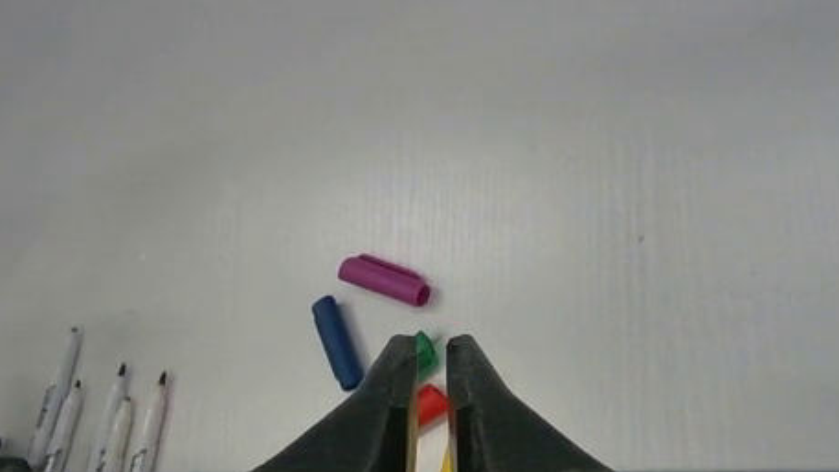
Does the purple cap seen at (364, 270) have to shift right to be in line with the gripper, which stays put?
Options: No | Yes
Yes
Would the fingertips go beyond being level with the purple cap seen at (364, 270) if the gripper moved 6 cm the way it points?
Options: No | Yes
No
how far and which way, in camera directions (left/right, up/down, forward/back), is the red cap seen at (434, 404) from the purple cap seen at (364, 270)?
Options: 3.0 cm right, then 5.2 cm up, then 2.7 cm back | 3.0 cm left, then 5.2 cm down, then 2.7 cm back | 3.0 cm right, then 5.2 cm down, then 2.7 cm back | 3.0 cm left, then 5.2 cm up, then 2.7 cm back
3.0 cm right, then 5.2 cm down, then 2.7 cm back
